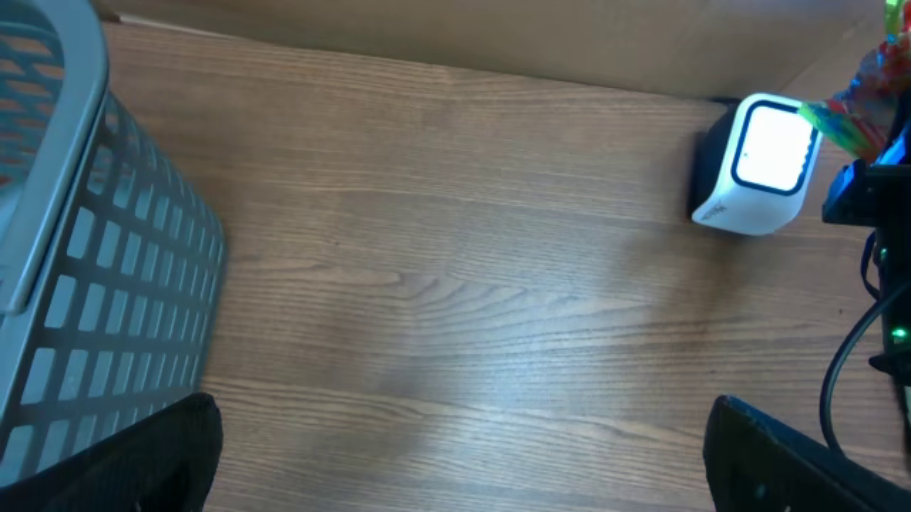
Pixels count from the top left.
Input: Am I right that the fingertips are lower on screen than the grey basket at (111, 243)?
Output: Yes.
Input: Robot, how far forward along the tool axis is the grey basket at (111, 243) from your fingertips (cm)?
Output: 18cm more.
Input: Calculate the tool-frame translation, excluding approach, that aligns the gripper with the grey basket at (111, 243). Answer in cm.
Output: It's 21cm to the left and 4cm down in the gripper's frame.
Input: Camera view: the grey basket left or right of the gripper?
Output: Confirmed: left.
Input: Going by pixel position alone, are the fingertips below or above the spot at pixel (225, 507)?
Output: In the photo, the fingertips are above the spot at pixel (225, 507).
